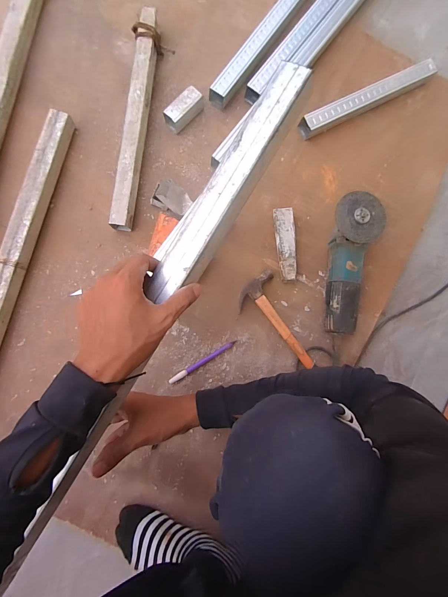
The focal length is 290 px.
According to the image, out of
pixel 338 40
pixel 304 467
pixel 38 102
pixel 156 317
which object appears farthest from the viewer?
pixel 338 40

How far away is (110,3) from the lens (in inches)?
25.51

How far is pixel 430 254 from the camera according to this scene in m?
0.672

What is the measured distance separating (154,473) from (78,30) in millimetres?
934

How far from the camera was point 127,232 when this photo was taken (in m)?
0.598

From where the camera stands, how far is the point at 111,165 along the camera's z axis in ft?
1.994

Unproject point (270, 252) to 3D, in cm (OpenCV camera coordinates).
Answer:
(9.8, -9.7, 61.8)

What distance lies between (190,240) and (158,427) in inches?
8.98

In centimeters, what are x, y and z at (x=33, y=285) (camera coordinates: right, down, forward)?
(-36.6, -2.5, 56.3)

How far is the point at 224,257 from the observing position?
0.600 meters

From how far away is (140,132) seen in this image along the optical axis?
0.587m

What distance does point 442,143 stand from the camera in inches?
26.76

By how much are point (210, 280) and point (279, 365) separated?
0.222m

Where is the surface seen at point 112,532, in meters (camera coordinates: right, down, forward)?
(-0.202, 0.426, 0.535)

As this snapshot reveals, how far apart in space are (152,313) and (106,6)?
2.560ft

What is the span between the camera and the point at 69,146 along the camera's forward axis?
0.595m

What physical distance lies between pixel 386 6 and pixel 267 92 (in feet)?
2.593

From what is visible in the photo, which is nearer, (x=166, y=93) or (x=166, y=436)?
(x=166, y=436)

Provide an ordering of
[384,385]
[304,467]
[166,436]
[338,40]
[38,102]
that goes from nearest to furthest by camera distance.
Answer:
[304,467] → [384,385] → [166,436] → [38,102] → [338,40]

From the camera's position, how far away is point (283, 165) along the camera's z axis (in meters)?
0.638

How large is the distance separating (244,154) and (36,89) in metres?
0.592

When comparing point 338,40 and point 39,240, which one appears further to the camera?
point 338,40

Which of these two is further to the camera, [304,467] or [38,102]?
[38,102]
